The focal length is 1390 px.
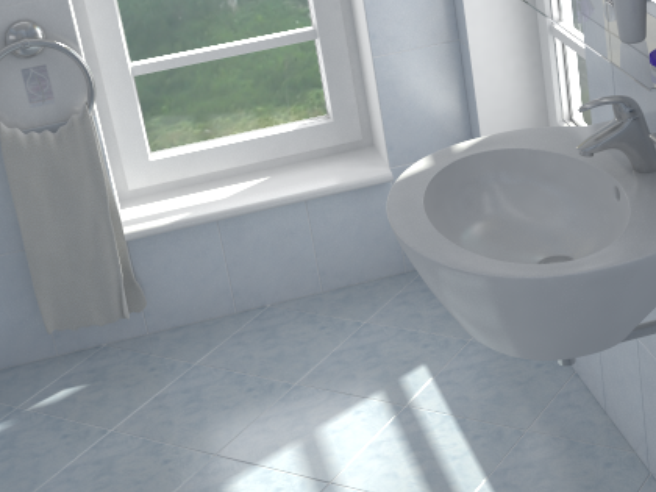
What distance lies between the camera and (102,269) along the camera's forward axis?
381 cm

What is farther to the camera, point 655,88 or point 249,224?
point 249,224

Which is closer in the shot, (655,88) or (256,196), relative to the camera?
(655,88)

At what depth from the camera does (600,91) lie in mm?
2726

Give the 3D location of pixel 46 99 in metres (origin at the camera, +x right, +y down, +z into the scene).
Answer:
(-0.74, -0.39, 3.69)

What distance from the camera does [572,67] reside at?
11.7 feet

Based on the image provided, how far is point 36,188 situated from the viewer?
3704mm

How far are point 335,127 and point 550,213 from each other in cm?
160

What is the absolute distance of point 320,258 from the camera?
13.2 feet

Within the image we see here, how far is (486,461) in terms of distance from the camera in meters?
3.15

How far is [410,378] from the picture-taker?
139 inches

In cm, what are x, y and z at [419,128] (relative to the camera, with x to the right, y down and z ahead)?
(26, -33, 391)

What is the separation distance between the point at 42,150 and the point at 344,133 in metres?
0.89

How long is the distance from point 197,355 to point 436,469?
0.93m

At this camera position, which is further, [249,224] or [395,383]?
[249,224]

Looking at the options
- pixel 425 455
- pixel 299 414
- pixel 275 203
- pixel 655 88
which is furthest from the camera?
pixel 275 203

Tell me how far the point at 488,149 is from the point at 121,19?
1.59 metres

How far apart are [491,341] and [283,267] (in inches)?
69.5

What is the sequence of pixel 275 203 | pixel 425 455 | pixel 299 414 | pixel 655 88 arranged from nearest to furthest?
pixel 655 88, pixel 425 455, pixel 299 414, pixel 275 203

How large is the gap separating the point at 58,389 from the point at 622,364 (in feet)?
5.16

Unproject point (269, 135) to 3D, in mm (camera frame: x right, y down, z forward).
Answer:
(-169, -323, 4039)

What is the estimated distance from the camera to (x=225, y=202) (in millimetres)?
3912

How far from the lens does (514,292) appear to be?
83.3 inches
